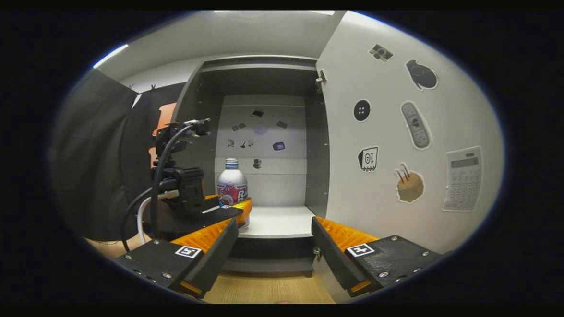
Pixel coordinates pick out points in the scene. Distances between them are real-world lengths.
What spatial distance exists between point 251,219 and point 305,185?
0.30 metres

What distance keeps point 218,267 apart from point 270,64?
53.6 cm

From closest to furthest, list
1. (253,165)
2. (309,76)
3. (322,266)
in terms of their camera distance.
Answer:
(322,266) → (309,76) → (253,165)

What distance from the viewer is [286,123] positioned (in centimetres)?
64.7

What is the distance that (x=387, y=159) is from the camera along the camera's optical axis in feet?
0.52

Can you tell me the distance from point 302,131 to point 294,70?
0.33 m

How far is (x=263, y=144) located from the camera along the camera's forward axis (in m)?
0.63

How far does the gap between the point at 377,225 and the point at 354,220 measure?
0.210ft

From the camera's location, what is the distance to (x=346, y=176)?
272mm

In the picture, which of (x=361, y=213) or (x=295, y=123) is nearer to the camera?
(x=361, y=213)

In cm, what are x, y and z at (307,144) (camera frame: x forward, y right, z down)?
(62.1, 11.2, -7.1)

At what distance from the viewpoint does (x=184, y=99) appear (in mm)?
270

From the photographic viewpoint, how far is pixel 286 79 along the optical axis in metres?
0.46

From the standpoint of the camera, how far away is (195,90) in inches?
12.60

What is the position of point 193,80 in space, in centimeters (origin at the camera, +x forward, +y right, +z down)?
(28.6, -24.1, -26.0)

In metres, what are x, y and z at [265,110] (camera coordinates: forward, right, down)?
(0.638, -0.072, -0.257)

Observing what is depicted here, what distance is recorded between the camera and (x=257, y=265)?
1.160ft

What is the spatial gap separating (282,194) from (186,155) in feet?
1.43

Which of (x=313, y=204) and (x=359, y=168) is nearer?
(x=359, y=168)

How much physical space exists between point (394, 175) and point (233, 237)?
209mm

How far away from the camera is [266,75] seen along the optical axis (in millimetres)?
425

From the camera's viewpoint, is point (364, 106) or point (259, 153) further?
point (259, 153)

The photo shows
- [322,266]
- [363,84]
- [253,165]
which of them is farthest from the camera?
[253,165]
